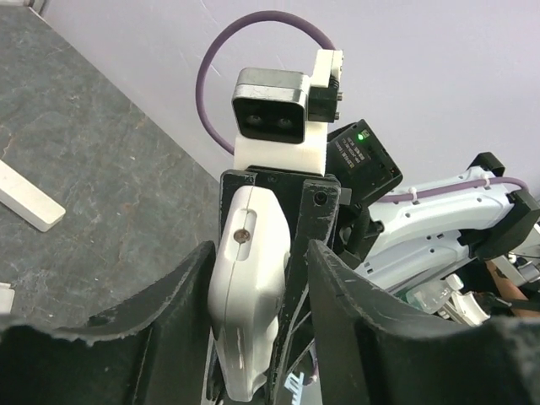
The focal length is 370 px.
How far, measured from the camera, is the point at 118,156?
0.631 metres

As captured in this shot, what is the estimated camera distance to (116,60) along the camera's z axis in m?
0.777

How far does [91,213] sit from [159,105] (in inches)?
14.39

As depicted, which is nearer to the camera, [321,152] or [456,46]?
[321,152]

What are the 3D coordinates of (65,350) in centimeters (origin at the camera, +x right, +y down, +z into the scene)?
(-2.2, 1.6, 3.8)

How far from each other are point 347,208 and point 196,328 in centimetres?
24.6

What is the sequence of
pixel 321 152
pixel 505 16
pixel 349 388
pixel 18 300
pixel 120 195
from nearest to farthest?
pixel 349 388, pixel 321 152, pixel 18 300, pixel 120 195, pixel 505 16

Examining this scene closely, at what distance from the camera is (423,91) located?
27.20 inches

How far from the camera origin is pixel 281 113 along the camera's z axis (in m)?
0.208

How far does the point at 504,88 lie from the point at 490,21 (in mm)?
120

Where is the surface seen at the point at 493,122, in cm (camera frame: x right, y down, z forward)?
(42.3, -15.1, 69.1)

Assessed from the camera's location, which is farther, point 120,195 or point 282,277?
point 120,195

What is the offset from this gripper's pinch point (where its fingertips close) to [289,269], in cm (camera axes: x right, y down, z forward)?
(1.5, 1.8, 5.2)

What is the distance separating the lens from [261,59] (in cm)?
72.1

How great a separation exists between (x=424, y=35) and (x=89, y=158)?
614 mm

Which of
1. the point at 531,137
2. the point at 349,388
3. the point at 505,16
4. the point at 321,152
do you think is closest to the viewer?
the point at 349,388

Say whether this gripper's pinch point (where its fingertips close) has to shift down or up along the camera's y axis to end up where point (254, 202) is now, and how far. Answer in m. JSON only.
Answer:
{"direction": "up", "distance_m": 0.019}

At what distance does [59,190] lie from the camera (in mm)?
500

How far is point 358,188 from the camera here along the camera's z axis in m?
0.293

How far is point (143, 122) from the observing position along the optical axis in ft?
2.440

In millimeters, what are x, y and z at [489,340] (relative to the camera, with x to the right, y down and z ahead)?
(20, 12, 33)

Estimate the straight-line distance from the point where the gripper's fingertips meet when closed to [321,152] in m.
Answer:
0.101

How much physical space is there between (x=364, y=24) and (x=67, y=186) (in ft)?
1.875

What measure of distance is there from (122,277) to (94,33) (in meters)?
0.564

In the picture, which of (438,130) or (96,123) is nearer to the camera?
(96,123)

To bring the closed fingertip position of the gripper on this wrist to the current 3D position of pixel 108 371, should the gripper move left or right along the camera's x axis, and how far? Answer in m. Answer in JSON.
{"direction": "left", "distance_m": 0.018}

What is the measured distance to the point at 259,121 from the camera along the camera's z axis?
21.7 cm
